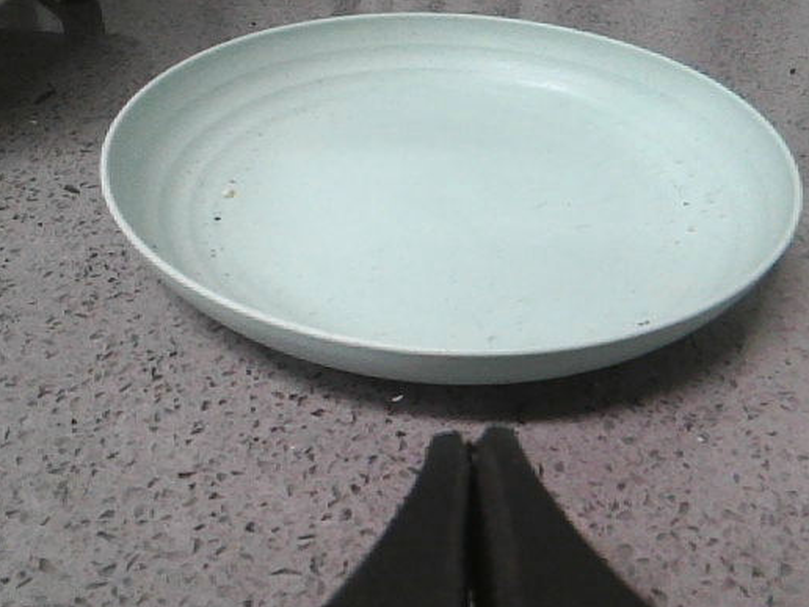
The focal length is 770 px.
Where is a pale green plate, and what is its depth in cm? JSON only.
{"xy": [450, 187], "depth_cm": 25.5}
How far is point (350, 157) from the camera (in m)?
0.266
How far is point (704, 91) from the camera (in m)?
0.272
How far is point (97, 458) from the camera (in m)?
0.165
